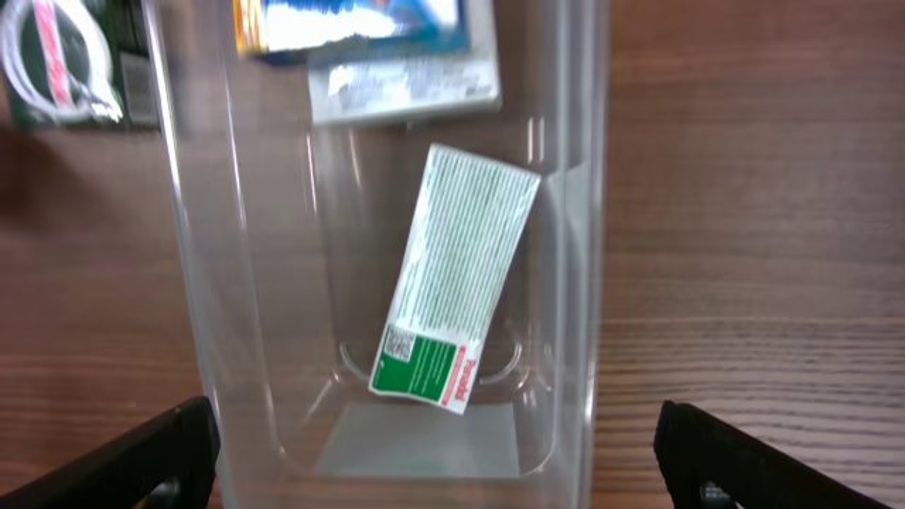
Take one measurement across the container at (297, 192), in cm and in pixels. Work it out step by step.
True size ≈ 22.8 cm
Opposite edges: (181, 254), (600, 254)
Apparent size = 600 − 181 = 419 px
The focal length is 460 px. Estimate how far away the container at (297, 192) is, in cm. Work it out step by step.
Distance = focal length × true size / apparent size = 460 × 22.8 / 419 = 25.0 cm
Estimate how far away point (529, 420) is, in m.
0.256
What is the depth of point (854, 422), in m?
0.241
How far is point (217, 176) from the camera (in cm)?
24.6
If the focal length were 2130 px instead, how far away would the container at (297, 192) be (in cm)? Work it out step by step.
Distance = focal length × true size / apparent size = 2130 × 22.8 / 419 = 115.9 cm
